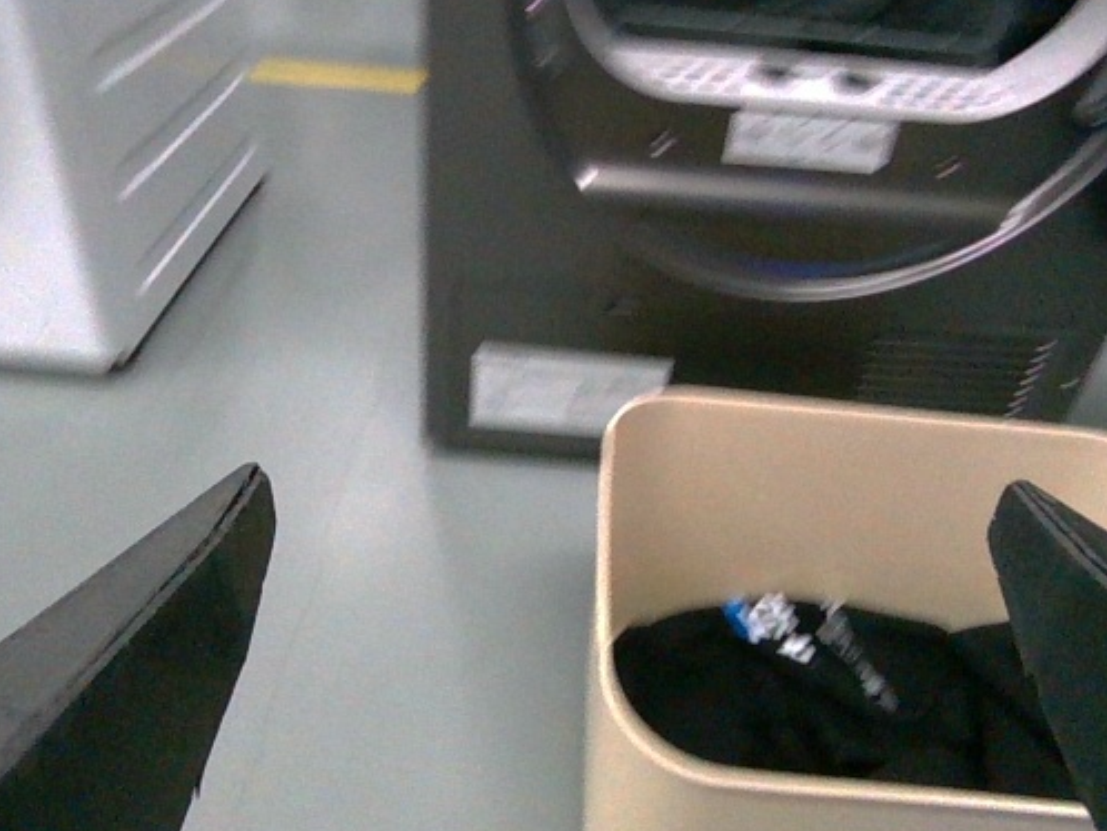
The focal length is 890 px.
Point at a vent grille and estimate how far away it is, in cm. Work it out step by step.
Position in the image: (965, 374)
Endpoints: (863, 376), (1043, 376)
Span in the image = 1043 - 863 = 180 px
Actual span ≈ 15.8 cm
Distance = focal length × actual span / span in the image = 890 × 15.8 / 180 = 78.1 cm
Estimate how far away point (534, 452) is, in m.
0.857
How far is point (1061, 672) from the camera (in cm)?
8.9
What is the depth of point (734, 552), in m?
0.650
